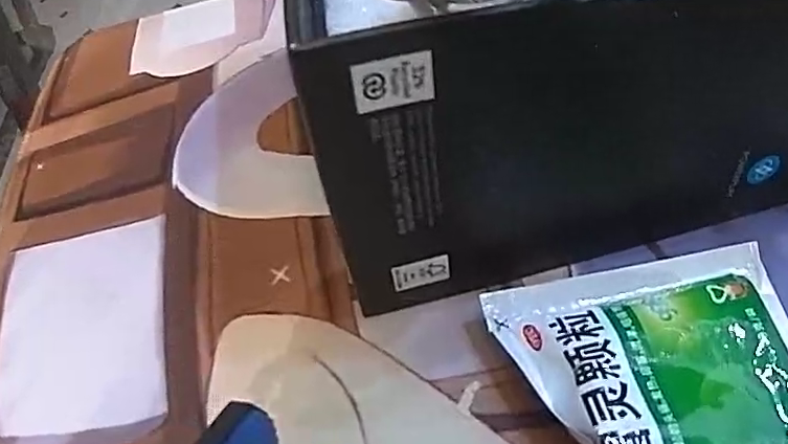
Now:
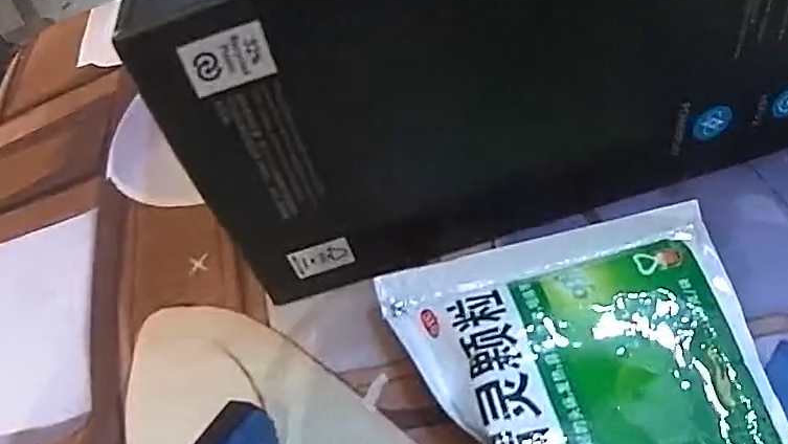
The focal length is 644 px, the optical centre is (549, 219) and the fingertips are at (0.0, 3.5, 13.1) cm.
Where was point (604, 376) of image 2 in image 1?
[690, 387]
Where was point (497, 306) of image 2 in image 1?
[595, 324]
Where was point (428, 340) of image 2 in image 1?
[530, 352]
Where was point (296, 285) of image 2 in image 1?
[391, 297]
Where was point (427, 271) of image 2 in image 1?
[525, 291]
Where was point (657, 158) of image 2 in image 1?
[715, 199]
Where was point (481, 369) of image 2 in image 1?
[587, 377]
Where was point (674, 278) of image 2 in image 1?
[741, 307]
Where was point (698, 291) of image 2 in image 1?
[761, 319]
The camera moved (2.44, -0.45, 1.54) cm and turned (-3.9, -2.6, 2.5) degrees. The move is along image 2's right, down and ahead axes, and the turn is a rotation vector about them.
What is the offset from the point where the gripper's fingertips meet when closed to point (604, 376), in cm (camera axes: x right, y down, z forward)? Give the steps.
Same point in image 1: (690, 387)
Lens distortion: small
With the camera's turn undone = (690, 387) rotated by (3.9, 2.6, -2.5) degrees = (725, 336)
Parallax in x = 725 - 604 = 121 px
Pixels from centre = 725 - 549 = 176 px
Depth = (focal length · move right - pixels from centre · move ahead) / parallax = (644 · 2.44 - 176 · 1.54) / 121 = (1571.36 - 271.04) / 121 = 1300.32 / 121 = 10.7 cm
Right of the camera = (x - centre x) · depth / focal length = (604 - 549) · 10.7 / 644 = 0.9 cm
Down from the camera = (y - centre y) · depth / focal length = (376 - 219) · 10.7 / 644 = 2.6 cm
From the fingertips = (right, down, depth) - fingertips = (0.9, 2.6, 10.7) - (0.0, 3.5, 13.1) = (0.9, -0.9, -2.4) cm
Between the fingers? maybe
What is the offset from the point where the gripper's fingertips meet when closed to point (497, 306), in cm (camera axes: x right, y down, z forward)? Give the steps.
Same point in image 1: (595, 324)
Lens distortion: small
With the camera's turn undone = (595, 324) rotated by (3.9, 2.6, -2.5) degrees = (628, 277)
Parallax in x = 628 - 497 = 131 px
Pixels from centre = 628 - 549 = 79 px
Depth = (focal length · move right - pixels from centre · move ahead) / parallax = (644 · 2.44 - 79 · 1.54) / 131 = (1571.36 - 121.66) / 131 = 1449.7 / 131 = 11.1 cm
Right of the camera = (x - centre x) · depth / focal length = (497 - 549) · 11.1 / 644 = -0.9 cm
Down from the camera = (y - centre y) · depth / focal length = (306 - 219) · 11.1 / 644 = 1.5 cm
From the fingertips = (right, down, depth) - fingertips = (-0.9, 1.5, 11.1) - (0.0, 3.5, 13.1) = (-0.9, -2.0, -2.0) cm
Between the fingers? no
